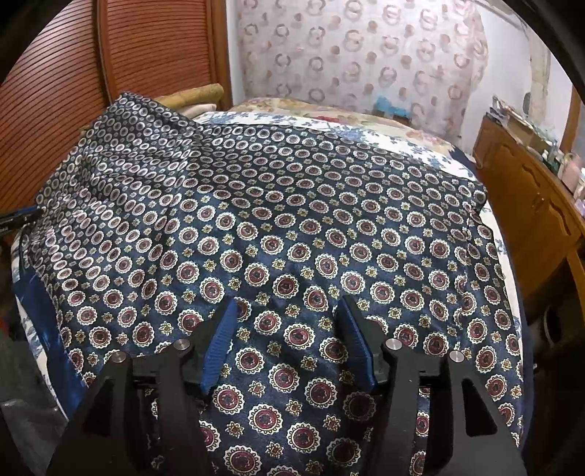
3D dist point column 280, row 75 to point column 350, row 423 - 2229 millimeters.
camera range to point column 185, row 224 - 154 millimeters.
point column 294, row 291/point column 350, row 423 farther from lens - Point column 294, row 291.
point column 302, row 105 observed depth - 1224 millimeters.
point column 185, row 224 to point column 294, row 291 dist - 94 millimeters.
